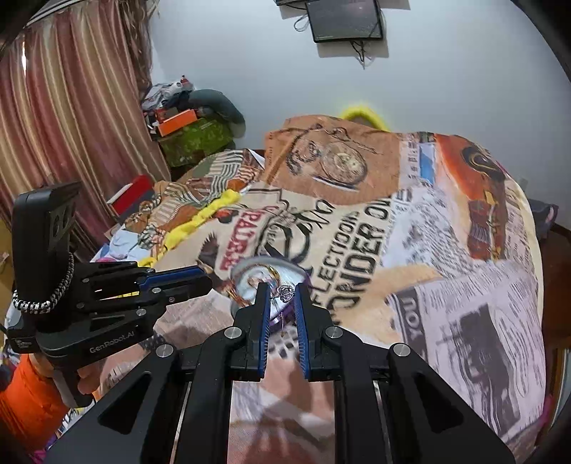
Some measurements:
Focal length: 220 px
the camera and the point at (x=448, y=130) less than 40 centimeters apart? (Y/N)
N.
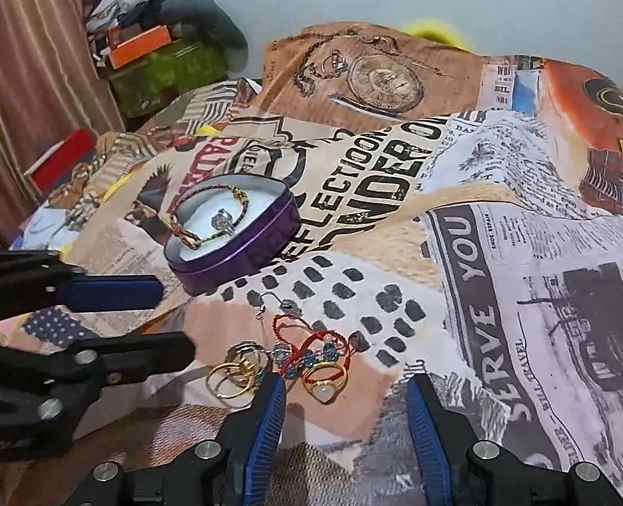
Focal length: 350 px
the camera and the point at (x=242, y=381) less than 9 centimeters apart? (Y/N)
N.
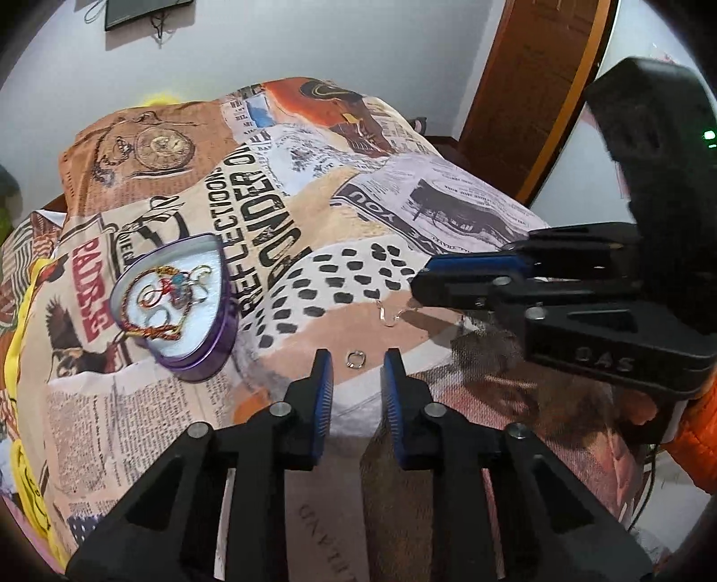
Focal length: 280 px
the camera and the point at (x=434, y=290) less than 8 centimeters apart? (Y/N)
N.
